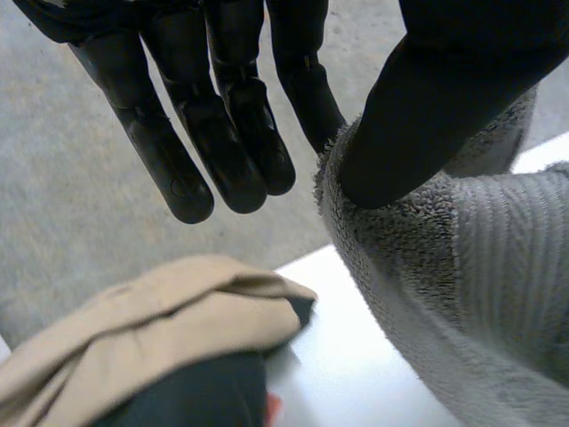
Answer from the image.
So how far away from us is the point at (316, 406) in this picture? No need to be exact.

30 centimeters

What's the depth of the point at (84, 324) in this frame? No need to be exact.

28 centimeters

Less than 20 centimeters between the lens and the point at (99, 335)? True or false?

false

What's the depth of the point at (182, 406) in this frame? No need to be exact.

23 centimeters

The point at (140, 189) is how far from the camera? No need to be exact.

55 centimeters

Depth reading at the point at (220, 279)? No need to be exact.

34 centimeters

